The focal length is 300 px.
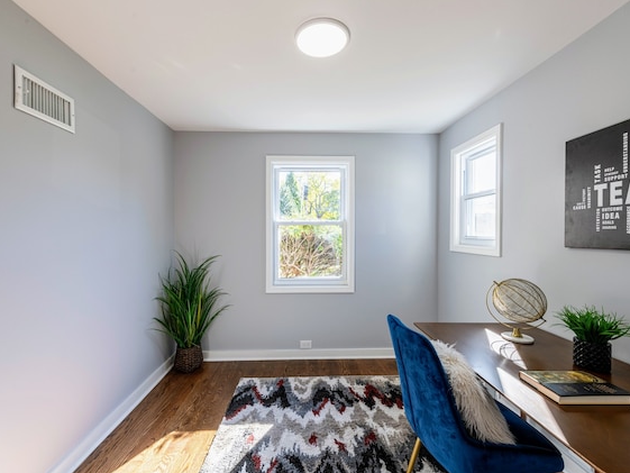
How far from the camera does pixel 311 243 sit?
3.43 metres

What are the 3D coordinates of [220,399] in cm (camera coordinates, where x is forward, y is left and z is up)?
(247, 78, -135)

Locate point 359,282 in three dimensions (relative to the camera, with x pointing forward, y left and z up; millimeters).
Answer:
(3322, -494, -508)

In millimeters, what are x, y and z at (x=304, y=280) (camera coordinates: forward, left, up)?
(3402, 117, -496)

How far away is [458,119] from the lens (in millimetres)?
2918

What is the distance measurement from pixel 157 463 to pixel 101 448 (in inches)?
17.3

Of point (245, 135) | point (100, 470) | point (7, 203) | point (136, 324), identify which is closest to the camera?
point (7, 203)

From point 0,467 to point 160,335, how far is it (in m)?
1.56

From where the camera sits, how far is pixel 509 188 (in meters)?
2.24

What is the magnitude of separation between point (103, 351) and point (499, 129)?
10.8 ft

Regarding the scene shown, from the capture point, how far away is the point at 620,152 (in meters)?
1.43

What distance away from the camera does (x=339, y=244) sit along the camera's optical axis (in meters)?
3.41

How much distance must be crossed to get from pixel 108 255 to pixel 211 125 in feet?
5.39

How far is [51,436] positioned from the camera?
1606 millimetres

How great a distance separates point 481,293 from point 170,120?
10.8 feet

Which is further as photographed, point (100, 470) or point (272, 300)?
point (272, 300)

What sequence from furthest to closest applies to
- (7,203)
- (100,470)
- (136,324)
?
(136,324), (100,470), (7,203)

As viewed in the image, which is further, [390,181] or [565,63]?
[390,181]

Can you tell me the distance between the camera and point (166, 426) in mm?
2127

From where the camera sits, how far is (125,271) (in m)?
2.31

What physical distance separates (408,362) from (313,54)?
5.68 ft

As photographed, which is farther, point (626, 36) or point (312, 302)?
point (312, 302)

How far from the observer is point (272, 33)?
64.9 inches
